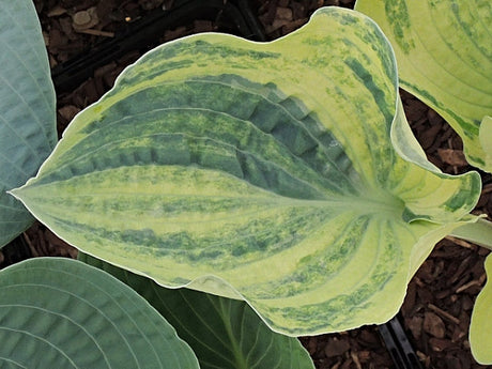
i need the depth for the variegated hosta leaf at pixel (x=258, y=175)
That's 62.7 cm.
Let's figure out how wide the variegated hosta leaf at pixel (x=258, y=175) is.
Something like 13.3 cm.
